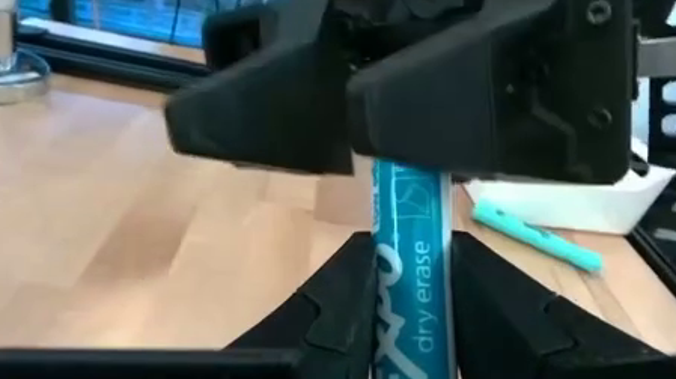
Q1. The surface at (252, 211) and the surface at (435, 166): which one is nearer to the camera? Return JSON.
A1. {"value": "surface at (435, 166)"}

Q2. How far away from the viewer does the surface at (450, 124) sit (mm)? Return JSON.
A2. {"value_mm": 92}

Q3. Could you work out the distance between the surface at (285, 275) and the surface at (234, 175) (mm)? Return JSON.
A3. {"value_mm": 140}

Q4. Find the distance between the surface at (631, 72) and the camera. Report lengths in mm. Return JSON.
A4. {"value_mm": 113}

